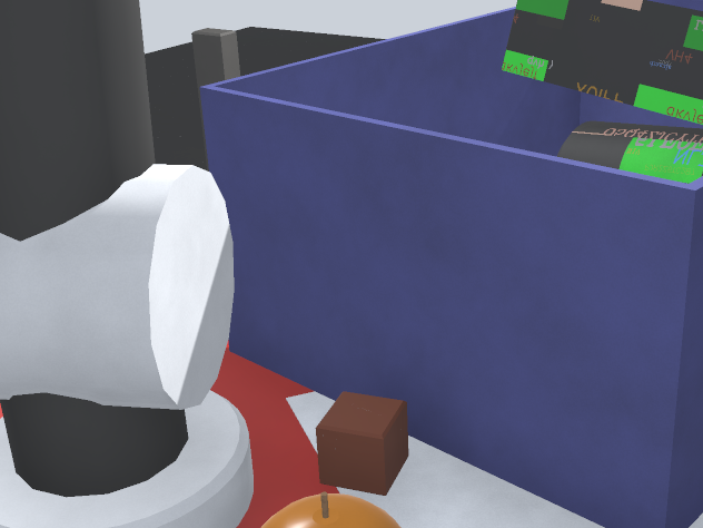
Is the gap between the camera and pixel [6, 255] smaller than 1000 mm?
Yes.

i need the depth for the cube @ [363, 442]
~478 mm.

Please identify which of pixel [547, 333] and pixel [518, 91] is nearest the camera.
Pixel [547, 333].

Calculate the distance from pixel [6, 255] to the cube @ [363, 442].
~187 mm.

